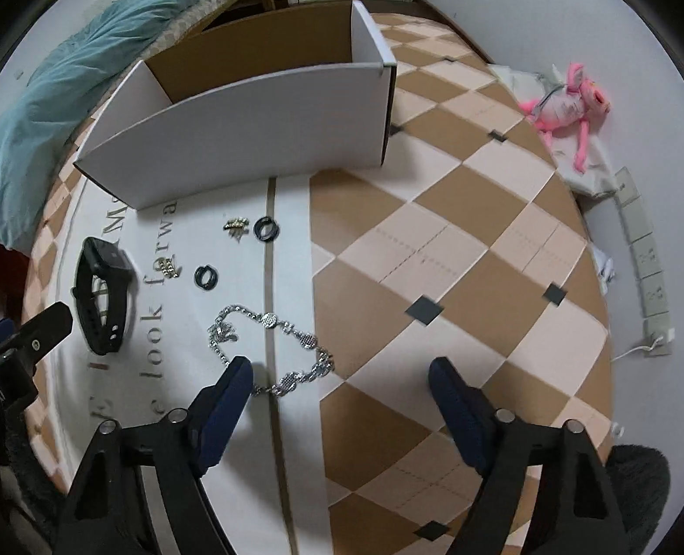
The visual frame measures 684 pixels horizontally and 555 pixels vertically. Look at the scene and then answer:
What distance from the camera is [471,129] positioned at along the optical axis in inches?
6.23

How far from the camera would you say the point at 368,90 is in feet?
0.311

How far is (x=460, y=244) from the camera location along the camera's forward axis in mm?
134

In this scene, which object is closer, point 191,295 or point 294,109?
point 294,109

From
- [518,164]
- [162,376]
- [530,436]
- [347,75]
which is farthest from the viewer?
[518,164]

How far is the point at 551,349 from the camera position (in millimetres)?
112

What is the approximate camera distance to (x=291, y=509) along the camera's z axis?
0.099 metres

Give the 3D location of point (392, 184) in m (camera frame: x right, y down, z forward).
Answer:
(0.029, -0.054, 0.146)

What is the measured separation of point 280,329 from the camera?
126mm

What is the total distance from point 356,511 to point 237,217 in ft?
0.570

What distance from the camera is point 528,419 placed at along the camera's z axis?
0.104 meters

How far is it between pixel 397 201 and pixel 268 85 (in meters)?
0.090

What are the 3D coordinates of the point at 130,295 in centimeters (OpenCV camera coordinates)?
(-13.8, 1.0, 13.6)

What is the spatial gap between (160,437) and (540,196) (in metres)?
0.230

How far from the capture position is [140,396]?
11.8 centimetres

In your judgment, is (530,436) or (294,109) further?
(294,109)

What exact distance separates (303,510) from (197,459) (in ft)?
0.282

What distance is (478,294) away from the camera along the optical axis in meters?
0.126

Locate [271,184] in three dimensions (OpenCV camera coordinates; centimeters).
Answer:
(-4.2, -5.5, 15.0)

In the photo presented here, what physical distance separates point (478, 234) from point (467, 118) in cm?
10.2

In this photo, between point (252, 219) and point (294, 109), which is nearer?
point (294, 109)

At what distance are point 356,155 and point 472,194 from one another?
0.235 ft

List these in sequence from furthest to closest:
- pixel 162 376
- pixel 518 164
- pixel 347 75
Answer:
pixel 518 164, pixel 162 376, pixel 347 75
